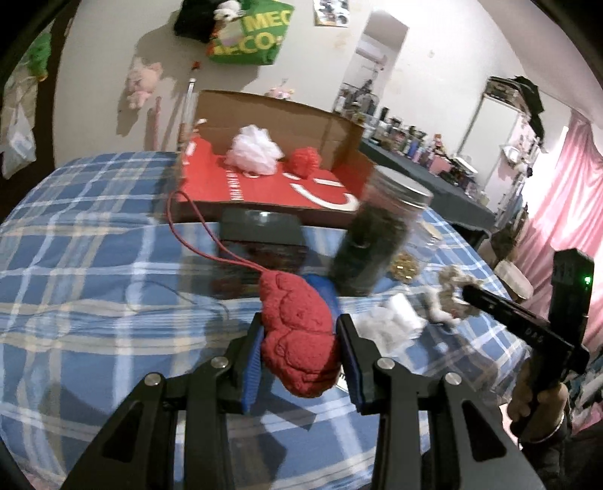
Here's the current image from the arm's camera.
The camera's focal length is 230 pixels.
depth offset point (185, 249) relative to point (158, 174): -97 mm.
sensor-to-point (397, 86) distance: 1105 mm.
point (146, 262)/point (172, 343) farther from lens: Point (146, 262).
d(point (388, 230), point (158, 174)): 350 mm.
